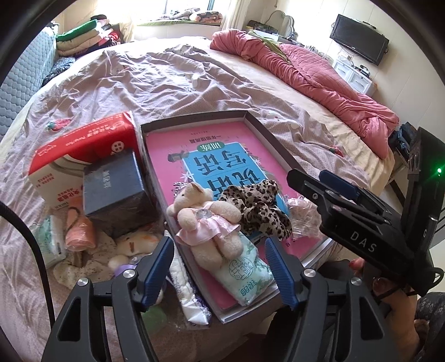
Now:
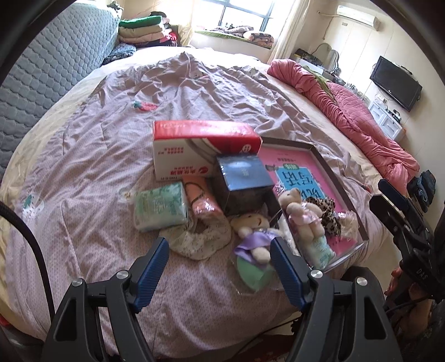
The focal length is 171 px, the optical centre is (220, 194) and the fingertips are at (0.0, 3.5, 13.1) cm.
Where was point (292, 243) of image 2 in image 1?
[178, 277]
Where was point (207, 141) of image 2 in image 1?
[70, 157]
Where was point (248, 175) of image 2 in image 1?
[110, 186]
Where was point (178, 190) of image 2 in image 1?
[48, 225]
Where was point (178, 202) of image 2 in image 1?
[48, 240]
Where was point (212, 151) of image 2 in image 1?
[80, 166]
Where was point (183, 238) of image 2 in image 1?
[66, 275]
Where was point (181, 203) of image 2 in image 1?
[51, 240]
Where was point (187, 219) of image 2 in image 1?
[63, 254]
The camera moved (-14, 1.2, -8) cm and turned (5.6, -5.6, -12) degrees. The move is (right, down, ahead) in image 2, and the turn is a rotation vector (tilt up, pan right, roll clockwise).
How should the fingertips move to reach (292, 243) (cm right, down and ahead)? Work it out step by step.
Same point in image 1: (178, 277)
Lens distortion: too large to triangulate
Estimated depth ≈ 21.4 cm
Right of the camera ≈ 9.8 cm
Down from the camera ≈ 6.7 cm
Offset = (right, down, depth) - fingertips = (9.8, 6.7, 21.4) - (0.0, 3.5, 13.1) = (9.8, 3.2, 8.3) cm
Between the fingers? no
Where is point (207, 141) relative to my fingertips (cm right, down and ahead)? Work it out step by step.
Same point in image 1: (70, 157)
Lens distortion: too large to triangulate
Estimated depth ≈ 24.8 cm
Right of the camera ≈ -2.0 cm
Down from the camera ≈ -7.9 cm
Offset = (right, down, depth) - fingertips = (-2.0, -7.9, 24.8) - (0.0, 3.5, 13.1) = (-2.0, -11.4, 11.7) cm
Between the fingers? no
